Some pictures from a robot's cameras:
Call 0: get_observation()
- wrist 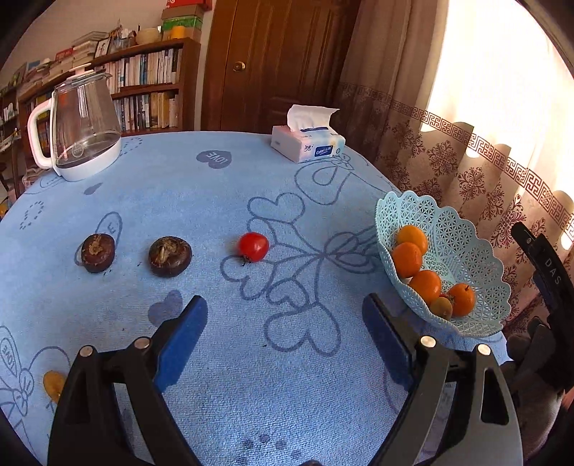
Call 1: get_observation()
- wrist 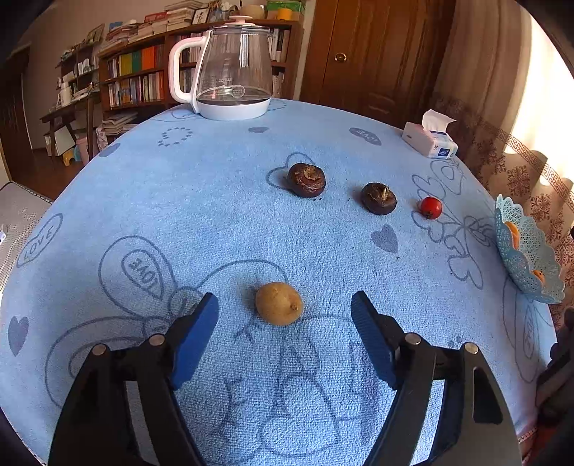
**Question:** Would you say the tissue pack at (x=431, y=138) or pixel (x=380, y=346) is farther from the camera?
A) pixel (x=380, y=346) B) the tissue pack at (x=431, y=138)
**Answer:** B

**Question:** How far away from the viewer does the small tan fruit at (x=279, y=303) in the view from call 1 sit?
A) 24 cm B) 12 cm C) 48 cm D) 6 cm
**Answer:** B

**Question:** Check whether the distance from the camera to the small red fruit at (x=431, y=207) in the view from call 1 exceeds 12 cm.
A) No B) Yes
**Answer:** B

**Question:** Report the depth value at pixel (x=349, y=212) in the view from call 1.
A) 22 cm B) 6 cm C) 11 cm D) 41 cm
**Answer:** A

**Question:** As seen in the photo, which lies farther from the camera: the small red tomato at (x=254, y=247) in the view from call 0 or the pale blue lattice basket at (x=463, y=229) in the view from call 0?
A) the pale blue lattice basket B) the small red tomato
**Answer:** A

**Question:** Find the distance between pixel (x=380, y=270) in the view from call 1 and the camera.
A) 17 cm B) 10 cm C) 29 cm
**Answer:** A

